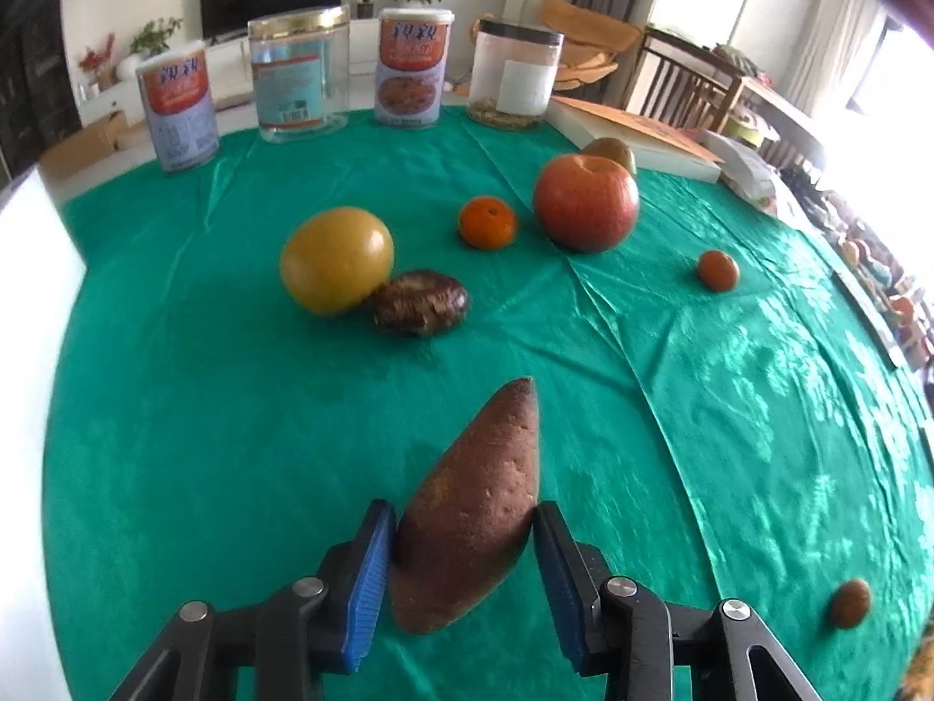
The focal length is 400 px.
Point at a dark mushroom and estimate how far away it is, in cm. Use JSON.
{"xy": [421, 302], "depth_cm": 16.1}
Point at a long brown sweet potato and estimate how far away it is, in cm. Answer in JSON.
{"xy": [467, 498], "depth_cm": 11.1}
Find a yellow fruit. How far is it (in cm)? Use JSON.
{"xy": [337, 259], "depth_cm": 15.1}
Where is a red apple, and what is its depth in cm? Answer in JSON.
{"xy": [586, 201], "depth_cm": 19.9}
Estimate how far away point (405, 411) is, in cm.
16.6
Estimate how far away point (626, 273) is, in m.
0.234
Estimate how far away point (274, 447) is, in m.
0.150
